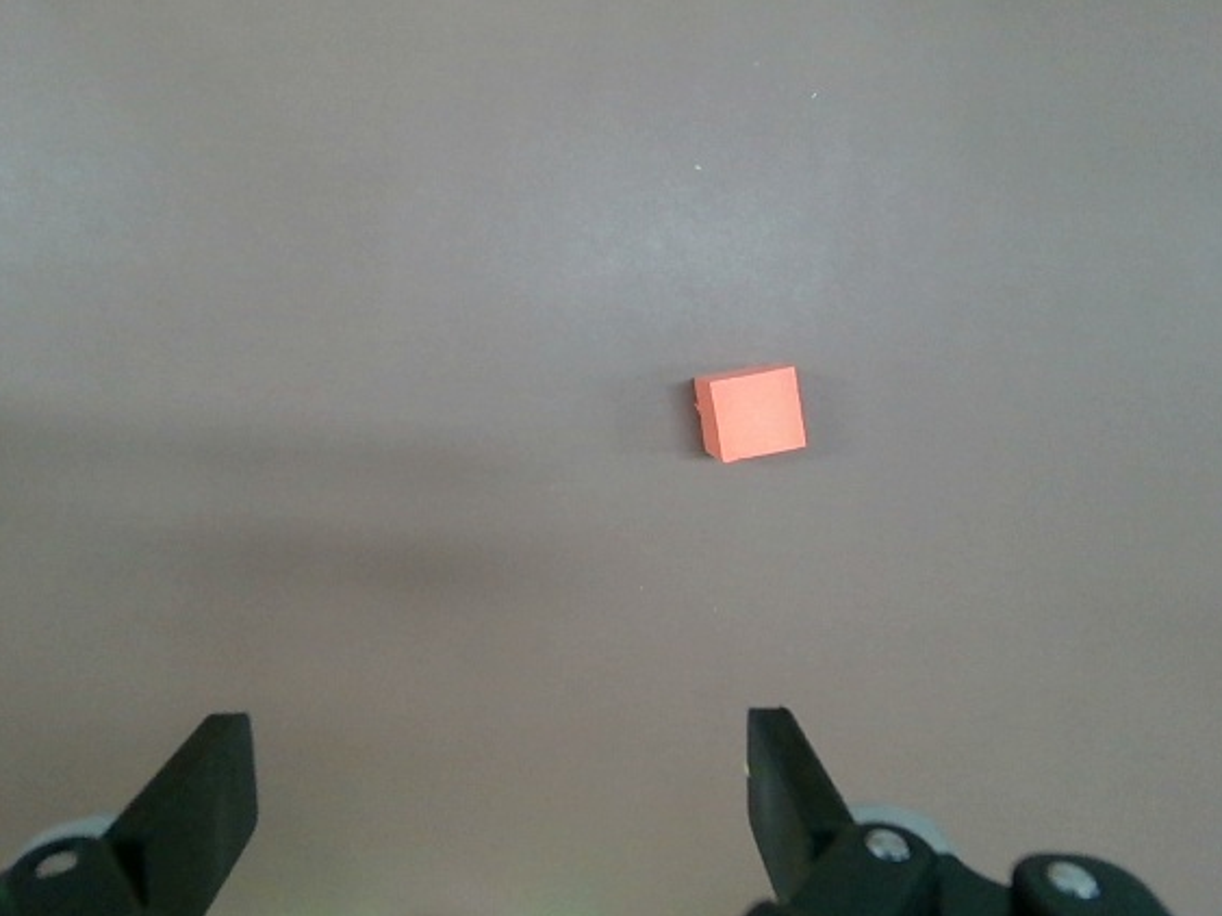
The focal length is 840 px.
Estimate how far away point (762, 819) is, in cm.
13.9
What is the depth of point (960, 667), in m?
0.682
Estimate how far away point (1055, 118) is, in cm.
63.6
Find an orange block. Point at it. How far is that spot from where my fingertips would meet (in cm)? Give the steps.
Where the fingertips would meet: at (503, 721), depth ≈ 16.4 cm
Orange block: at (749, 406), depth ≈ 59.5 cm
Ahead = object depth − fingertip depth = 59.5 − 16.4 = 43.1 cm
Right of the fingertips ≈ 14.6 cm
Down from the fingertips ≈ -6.6 cm
Total distance = √(ahead² + right² + down²) = √(43.1² + 14.6² + (-6.6)²) = 46.0 cm
